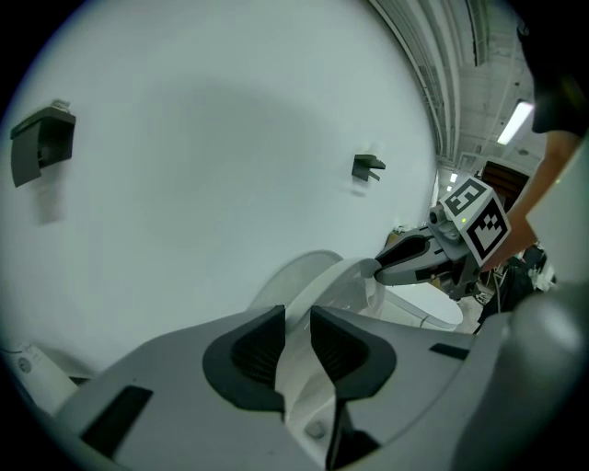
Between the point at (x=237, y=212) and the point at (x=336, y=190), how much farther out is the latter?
The camera's distance to the point at (x=336, y=190) is greater than its distance to the point at (x=237, y=212) by 209 millimeters.

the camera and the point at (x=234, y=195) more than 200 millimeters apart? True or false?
True

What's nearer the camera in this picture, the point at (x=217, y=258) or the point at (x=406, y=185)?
In the comparison between the point at (x=217, y=258) and the point at (x=406, y=185), the closer to the camera is the point at (x=217, y=258).

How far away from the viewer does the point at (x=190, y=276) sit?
The distance from the camera to the point at (x=190, y=276) is 344 millimeters.

